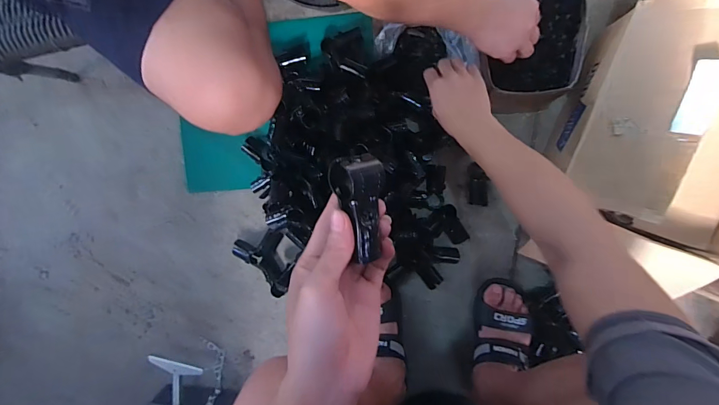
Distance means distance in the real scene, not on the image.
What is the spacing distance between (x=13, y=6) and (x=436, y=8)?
0.619m

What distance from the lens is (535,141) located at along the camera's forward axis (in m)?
0.715

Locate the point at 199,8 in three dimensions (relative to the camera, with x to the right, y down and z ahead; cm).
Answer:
(-16.7, -20.3, 39.7)

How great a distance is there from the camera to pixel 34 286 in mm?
842

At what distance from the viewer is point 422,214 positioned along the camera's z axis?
29.18 inches

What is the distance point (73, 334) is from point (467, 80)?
0.989 m

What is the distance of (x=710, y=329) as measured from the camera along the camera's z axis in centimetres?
70.9

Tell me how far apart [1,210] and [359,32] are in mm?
870

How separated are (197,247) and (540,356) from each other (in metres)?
0.720

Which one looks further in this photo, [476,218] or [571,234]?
[476,218]

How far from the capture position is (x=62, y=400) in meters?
0.883

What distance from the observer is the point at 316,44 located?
73.7cm

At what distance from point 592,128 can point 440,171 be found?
249 mm

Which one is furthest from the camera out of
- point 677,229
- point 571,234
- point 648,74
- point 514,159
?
point 677,229

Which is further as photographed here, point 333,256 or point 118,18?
point 118,18

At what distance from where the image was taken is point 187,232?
2.645 feet

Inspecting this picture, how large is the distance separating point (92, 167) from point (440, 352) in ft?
2.704

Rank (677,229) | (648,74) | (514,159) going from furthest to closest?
(677,229) > (648,74) > (514,159)

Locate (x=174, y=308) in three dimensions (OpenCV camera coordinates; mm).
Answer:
(-409, 234, 838)

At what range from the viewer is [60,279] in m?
0.842

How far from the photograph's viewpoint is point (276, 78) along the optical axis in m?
0.461

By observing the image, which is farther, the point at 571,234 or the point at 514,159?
the point at 514,159

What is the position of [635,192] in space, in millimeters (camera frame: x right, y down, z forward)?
(366, -13, 505)
